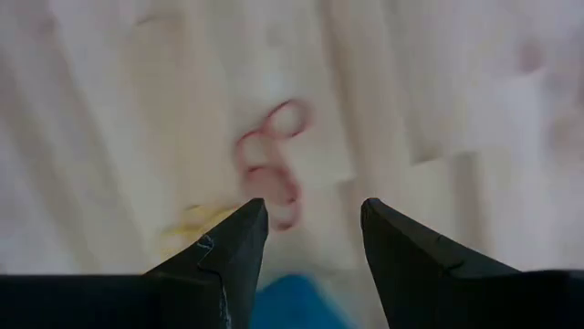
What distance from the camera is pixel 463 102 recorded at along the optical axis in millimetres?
201

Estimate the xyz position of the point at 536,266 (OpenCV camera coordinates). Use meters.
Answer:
(0.188, 0.079, 0.225)

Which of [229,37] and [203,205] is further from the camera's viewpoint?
[203,205]

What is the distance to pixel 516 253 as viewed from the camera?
22.3cm

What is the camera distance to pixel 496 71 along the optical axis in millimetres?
195

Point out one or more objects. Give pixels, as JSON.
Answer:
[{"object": "yellow rubber band", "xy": [187, 227]}, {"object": "red rubber band", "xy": [270, 164]}]

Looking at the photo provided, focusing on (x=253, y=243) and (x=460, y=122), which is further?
(x=460, y=122)

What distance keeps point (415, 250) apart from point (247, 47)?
0.176 meters

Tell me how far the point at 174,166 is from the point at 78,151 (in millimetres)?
78

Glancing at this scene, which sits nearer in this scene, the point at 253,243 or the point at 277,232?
the point at 253,243

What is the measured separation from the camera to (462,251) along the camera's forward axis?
0.068m

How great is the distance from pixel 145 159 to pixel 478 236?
26.0 cm

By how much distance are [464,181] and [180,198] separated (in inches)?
8.42

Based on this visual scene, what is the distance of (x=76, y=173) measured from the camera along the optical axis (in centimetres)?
23.3

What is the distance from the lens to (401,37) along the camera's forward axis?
0.195m

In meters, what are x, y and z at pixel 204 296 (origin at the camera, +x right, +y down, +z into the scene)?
(-0.014, 0.021, 0.047)

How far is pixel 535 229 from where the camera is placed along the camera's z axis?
21.8 centimetres

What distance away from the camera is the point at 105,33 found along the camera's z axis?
0.207 metres
